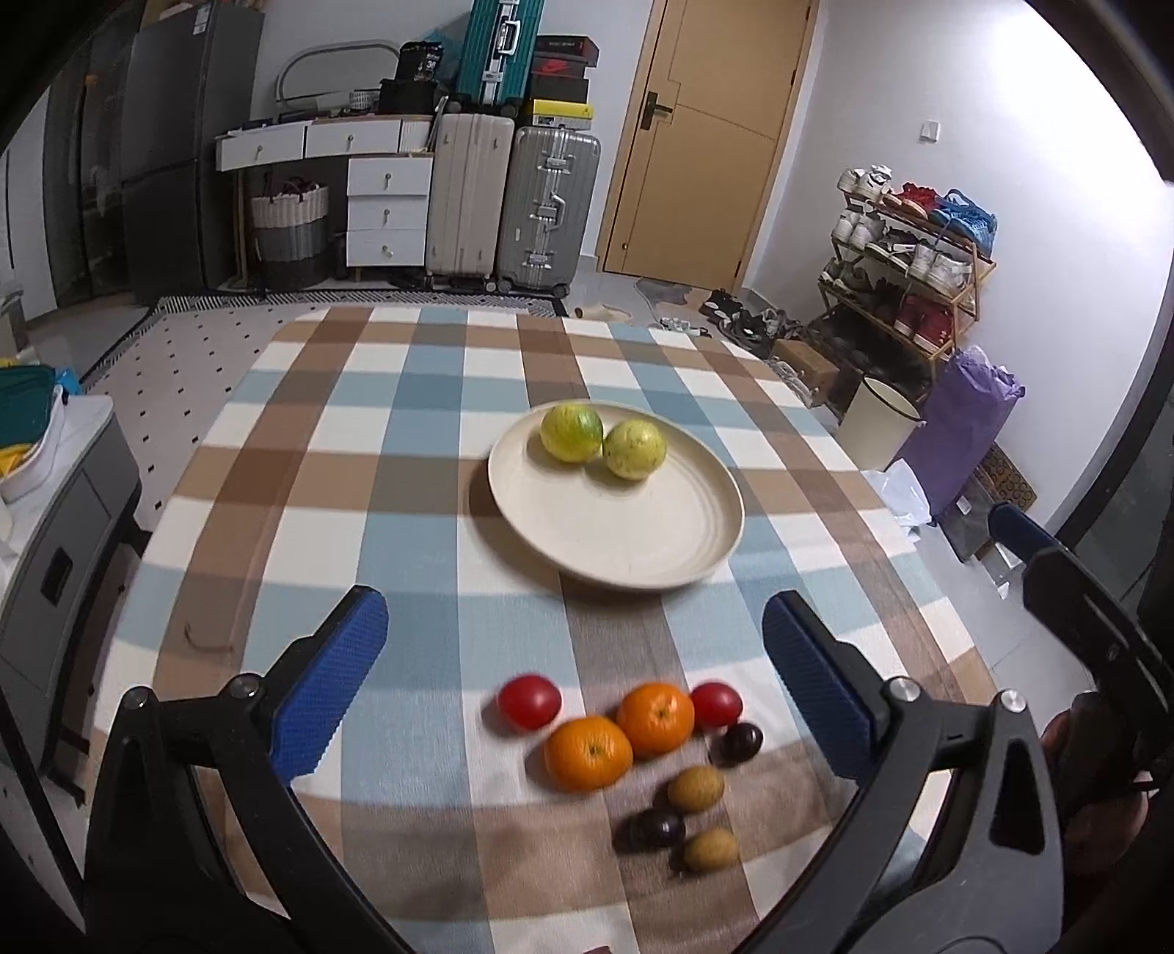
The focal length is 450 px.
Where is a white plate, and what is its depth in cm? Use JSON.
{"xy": [662, 531], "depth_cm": 34.4}
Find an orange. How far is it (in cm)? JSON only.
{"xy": [654, 717], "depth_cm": 20.1}
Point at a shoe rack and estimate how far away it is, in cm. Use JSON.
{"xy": [919, 227], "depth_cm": 114.7}
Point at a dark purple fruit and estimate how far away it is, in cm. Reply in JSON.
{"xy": [743, 737], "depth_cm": 20.4}
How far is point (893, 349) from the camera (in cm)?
144.9
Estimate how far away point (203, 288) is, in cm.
157.2
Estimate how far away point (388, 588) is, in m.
0.264
